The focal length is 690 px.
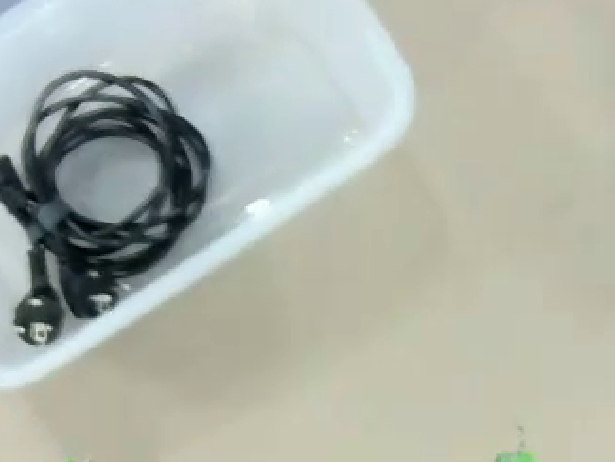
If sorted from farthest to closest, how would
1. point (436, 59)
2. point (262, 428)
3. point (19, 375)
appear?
point (436, 59)
point (262, 428)
point (19, 375)

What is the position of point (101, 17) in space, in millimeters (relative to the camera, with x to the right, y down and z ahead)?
(-146, -154, 461)

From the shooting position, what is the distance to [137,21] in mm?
488

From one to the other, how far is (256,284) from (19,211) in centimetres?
18.3

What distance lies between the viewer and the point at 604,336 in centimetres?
50.0

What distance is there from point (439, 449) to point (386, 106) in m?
0.254

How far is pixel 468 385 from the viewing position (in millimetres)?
495

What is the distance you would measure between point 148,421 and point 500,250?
0.295 metres

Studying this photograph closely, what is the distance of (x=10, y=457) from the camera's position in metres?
0.484

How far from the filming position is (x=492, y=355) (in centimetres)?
49.8

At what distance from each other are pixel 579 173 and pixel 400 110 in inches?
7.65

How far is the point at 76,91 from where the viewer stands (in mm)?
505

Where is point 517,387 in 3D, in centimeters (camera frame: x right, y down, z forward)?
(16.0, 11.6, 49.5)

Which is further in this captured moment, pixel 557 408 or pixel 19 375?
pixel 557 408

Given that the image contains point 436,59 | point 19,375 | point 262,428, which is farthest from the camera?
point 436,59

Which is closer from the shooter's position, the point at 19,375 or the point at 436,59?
the point at 19,375

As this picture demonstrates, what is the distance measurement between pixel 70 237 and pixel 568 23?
0.427 metres

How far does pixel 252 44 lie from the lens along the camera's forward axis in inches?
20.33

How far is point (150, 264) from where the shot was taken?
0.467 metres

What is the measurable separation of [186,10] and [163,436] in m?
0.324

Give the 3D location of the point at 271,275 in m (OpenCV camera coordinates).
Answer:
(-0.026, 0.033, 0.504)

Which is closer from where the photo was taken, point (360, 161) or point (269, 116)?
point (360, 161)

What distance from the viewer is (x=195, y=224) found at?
1.633 feet
